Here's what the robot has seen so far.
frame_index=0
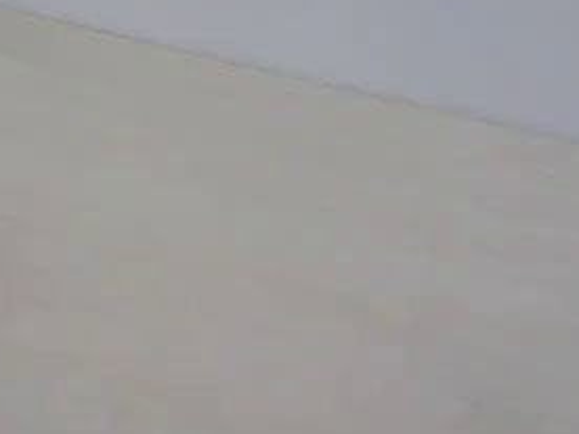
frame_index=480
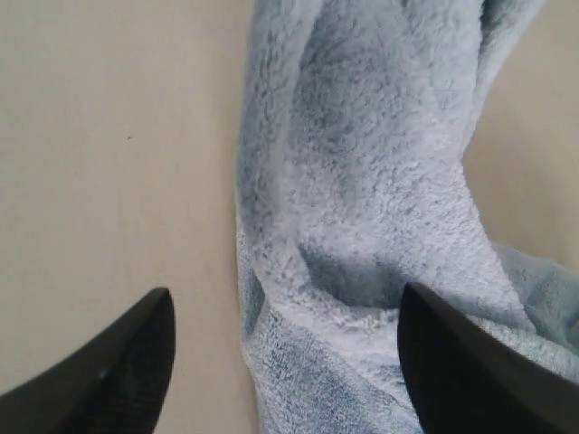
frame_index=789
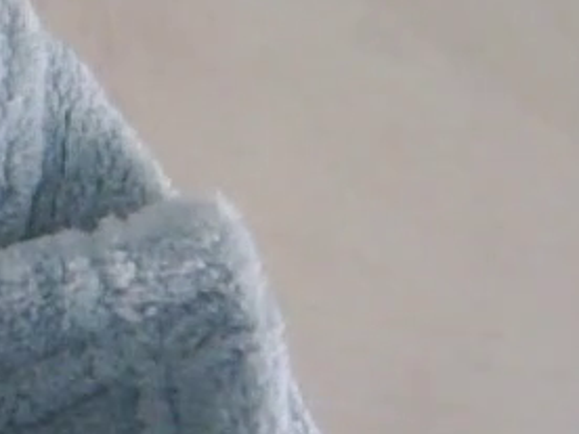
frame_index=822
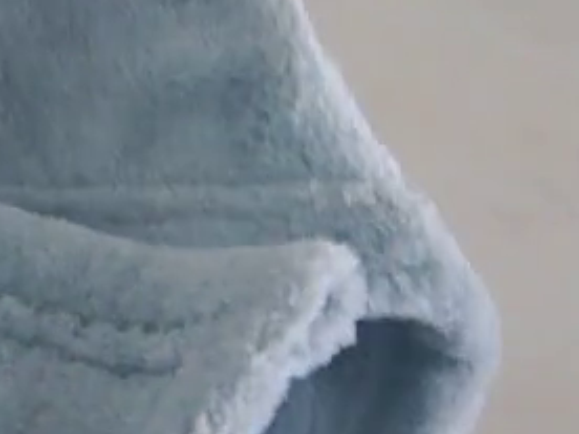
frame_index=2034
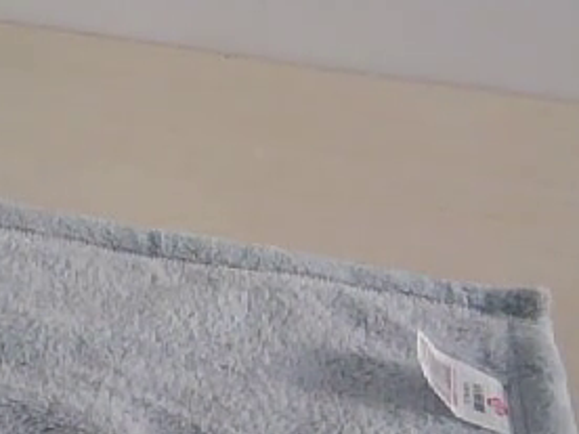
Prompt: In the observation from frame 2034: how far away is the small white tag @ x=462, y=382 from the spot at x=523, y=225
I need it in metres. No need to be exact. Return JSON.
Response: {"value_m": 0.15}

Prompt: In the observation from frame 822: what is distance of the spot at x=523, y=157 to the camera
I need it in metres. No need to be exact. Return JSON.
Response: {"value_m": 0.23}

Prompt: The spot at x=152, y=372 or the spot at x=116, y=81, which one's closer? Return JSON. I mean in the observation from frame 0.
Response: {"value": "spot at x=152, y=372"}

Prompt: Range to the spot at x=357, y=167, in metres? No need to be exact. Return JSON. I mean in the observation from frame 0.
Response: {"value_m": 0.59}

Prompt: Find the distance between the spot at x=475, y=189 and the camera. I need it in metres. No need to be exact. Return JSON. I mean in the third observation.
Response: {"value_m": 0.18}

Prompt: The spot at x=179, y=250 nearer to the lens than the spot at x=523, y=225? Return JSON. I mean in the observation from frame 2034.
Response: {"value": true}

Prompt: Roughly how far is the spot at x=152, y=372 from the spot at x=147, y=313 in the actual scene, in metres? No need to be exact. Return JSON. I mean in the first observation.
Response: {"value_m": 0.04}

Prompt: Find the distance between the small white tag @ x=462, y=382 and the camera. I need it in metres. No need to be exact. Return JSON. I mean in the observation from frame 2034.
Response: {"value_m": 0.43}

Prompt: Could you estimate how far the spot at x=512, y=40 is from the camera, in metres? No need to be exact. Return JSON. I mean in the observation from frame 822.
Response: {"value_m": 0.23}

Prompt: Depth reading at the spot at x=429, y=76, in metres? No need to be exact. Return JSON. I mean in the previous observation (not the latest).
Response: {"value_m": 0.22}

